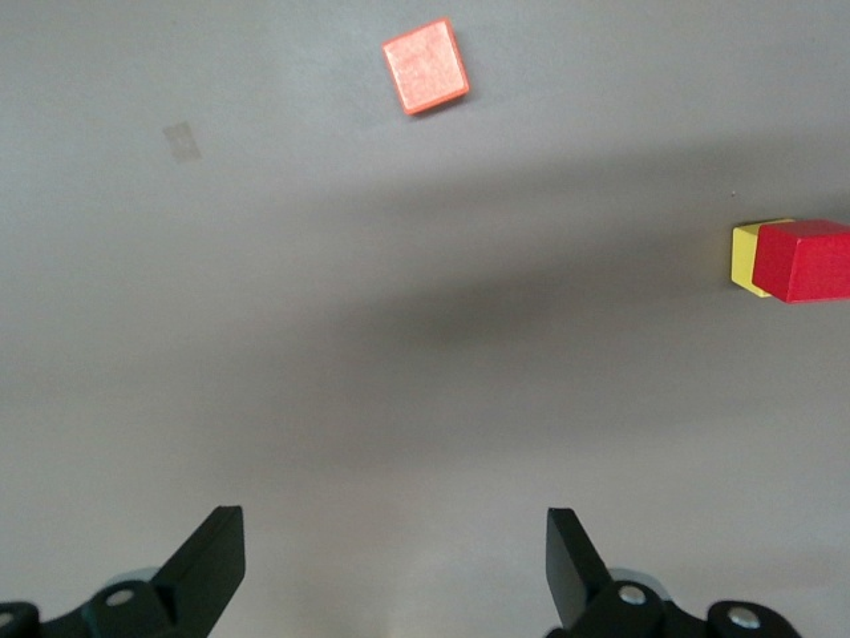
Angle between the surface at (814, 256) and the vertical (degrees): 88
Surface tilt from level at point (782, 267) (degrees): 90
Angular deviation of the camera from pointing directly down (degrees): 22
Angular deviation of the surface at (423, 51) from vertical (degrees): 89
